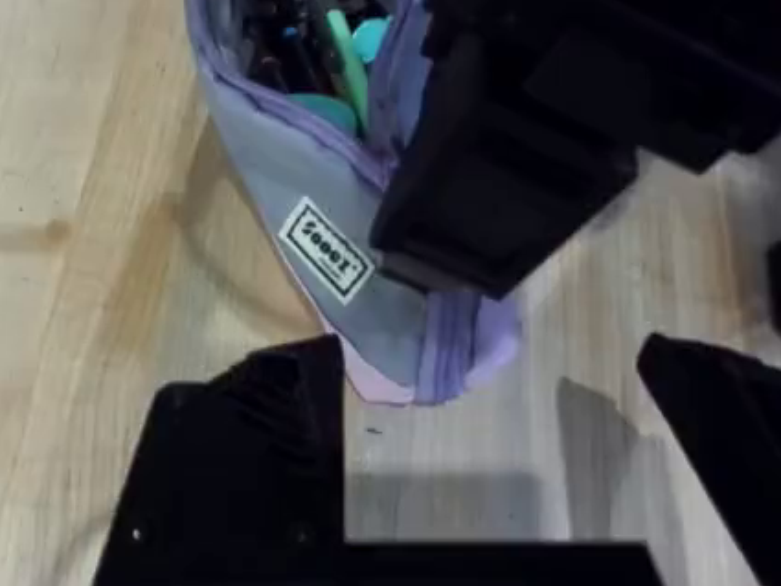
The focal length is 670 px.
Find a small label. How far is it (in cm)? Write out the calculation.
Position in the image: (335, 259)
Edge pixels: (291, 215), (361, 285)
Apparent size = √((361 - 291)² + (285 - 215)²) = 99 px
Actual size ≈ 3.7 cm
Distance from the camera = focal length · actual size / apparent size = 670 · 3.7 / 99 = 25.0 cm
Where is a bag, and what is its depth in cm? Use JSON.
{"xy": [429, 342], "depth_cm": 23.8}
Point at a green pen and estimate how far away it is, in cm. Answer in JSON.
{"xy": [335, 30], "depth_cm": 29.2}
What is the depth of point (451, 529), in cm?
26.4
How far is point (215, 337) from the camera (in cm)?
28.8
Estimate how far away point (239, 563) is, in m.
0.115
